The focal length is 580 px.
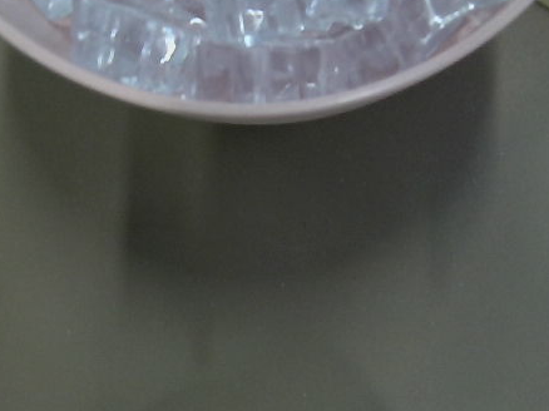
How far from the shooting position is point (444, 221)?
0.771 feet

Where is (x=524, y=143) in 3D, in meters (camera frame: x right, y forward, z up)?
(0.103, 0.237, 0.026)

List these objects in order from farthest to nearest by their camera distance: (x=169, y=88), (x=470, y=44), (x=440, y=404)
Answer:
1. (x=440, y=404)
2. (x=169, y=88)
3. (x=470, y=44)

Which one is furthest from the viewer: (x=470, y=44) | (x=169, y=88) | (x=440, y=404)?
(x=440, y=404)

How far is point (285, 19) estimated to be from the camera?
0.604 feet

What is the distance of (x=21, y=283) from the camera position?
0.783 feet

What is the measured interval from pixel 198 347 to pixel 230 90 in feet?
0.367

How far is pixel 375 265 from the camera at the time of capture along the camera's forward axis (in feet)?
0.769

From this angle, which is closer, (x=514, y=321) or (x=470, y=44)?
(x=470, y=44)

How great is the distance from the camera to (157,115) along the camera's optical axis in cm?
24.4

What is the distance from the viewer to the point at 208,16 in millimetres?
186

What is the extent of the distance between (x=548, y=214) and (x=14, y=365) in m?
0.225

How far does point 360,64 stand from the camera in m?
0.177

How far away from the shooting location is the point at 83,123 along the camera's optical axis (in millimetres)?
244

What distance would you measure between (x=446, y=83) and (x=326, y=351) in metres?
0.121

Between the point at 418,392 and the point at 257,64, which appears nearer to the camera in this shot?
the point at 257,64

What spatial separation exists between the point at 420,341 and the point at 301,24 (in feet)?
0.431

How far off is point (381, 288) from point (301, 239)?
0.038m

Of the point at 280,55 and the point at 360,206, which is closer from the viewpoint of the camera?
the point at 280,55

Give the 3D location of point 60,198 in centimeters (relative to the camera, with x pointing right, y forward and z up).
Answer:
(-8.8, 24.2, 0.3)

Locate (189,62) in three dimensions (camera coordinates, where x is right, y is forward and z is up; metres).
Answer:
(-0.025, 0.173, 0.042)

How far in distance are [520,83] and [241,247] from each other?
0.441ft

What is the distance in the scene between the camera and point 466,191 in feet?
0.774
